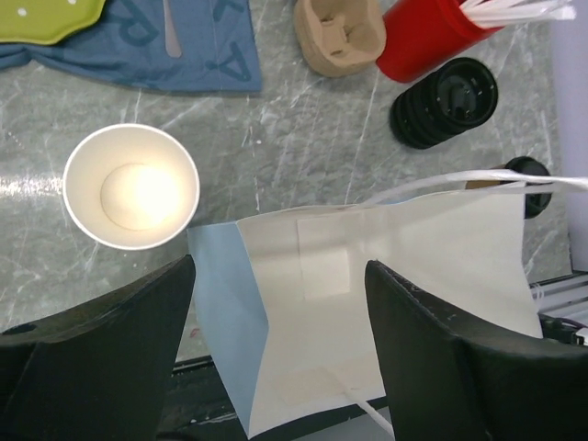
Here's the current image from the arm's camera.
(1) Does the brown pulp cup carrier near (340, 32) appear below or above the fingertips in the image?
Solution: Above.
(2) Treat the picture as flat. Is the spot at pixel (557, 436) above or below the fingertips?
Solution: Below.
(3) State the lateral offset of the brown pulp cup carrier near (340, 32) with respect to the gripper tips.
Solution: Right: 63 millimetres.
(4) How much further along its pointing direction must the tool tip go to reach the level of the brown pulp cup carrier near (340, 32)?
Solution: 416 millimetres.
